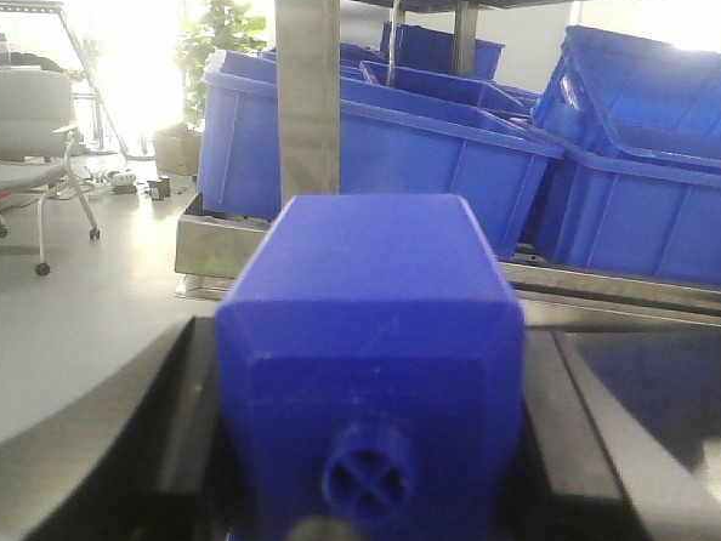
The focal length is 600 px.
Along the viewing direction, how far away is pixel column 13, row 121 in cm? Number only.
269.1
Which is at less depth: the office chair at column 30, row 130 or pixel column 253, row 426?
pixel column 253, row 426
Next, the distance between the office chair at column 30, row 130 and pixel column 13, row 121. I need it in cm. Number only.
8.1
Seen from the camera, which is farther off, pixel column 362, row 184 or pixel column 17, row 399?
pixel column 17, row 399
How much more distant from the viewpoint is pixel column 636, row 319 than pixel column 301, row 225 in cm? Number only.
65.5
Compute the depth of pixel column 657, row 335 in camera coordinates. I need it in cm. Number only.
74.7
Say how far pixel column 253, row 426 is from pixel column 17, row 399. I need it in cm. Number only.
195.9
